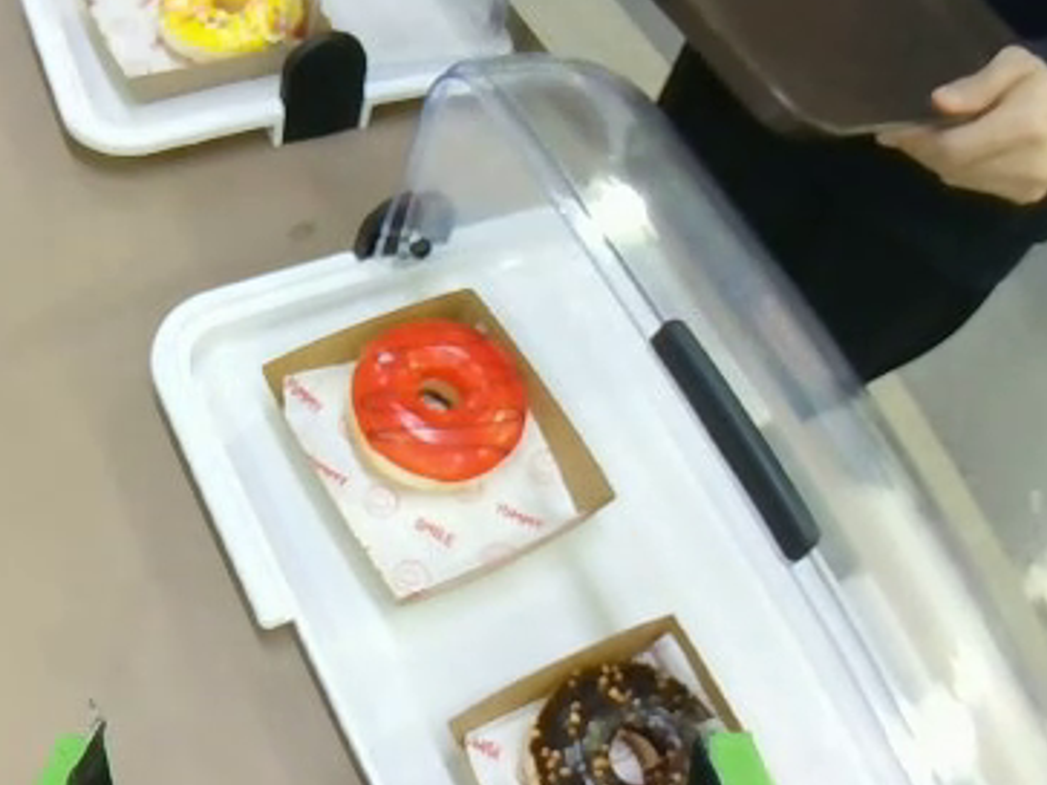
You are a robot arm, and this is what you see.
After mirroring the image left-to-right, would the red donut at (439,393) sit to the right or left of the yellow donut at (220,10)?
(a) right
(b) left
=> (b)
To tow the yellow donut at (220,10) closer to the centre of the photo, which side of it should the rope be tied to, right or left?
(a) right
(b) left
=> (a)
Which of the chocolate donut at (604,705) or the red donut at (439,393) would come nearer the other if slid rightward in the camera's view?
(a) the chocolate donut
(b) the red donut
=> (b)
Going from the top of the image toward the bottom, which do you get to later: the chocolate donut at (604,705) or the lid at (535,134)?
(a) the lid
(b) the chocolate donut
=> (b)
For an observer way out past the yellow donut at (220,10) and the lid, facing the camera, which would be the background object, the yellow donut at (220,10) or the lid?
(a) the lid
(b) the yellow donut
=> (a)
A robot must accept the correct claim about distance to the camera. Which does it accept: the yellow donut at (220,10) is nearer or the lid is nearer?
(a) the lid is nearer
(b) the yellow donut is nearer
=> (a)
